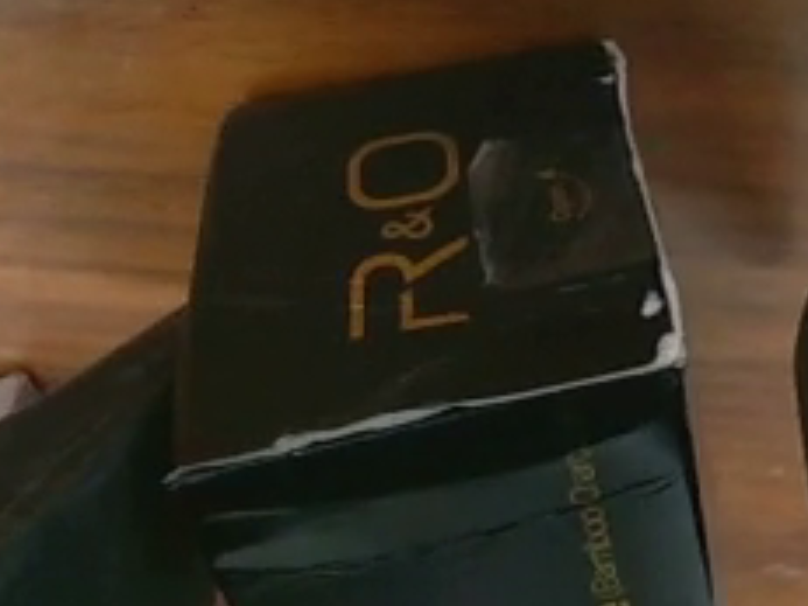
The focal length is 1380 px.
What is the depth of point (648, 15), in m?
0.139
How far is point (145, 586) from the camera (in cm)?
11.1
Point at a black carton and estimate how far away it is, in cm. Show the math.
Pixel: (438, 471)
Opposite edges: (217, 571), (698, 501)
Apparent span = √((698 - 217)² + (571 - 501)²) = 486 px
Actual span ≈ 3.9 cm
Distance = focal length · actual span / apparent span = 1380 · 3.9 / 486 = 11.1 cm
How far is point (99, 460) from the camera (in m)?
0.100
